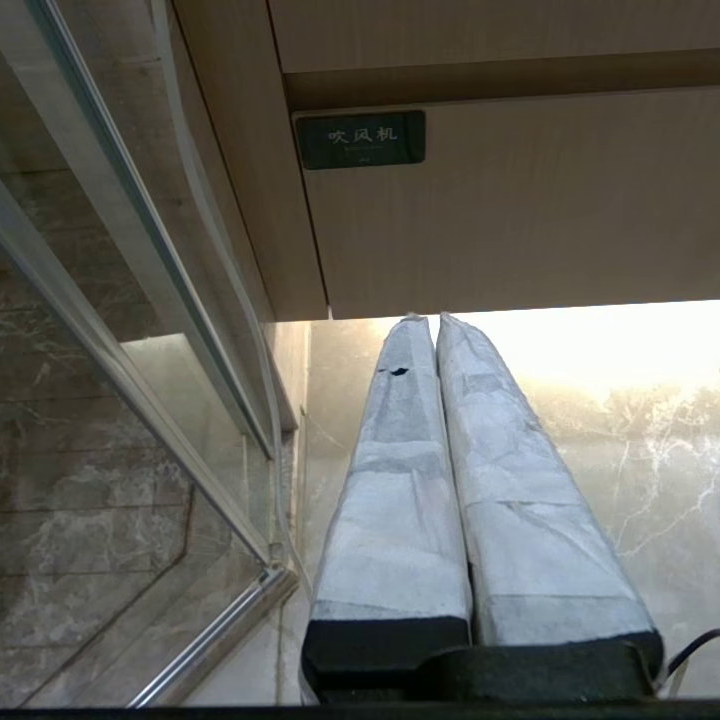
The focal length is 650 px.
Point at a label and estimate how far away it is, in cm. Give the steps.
Position in the image: (359, 139)
Opposite edges: (297, 144), (424, 135)
Size in pixels = √((424 − 297)² + (144 − 135)²) = 127 px
True size ≈ 9.8 cm
Depth = focal length × true size / size in pixels = 650 × 9.8 / 127 = 50.2 cm
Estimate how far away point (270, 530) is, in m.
0.736
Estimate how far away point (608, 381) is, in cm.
88.1
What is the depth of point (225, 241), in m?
0.530
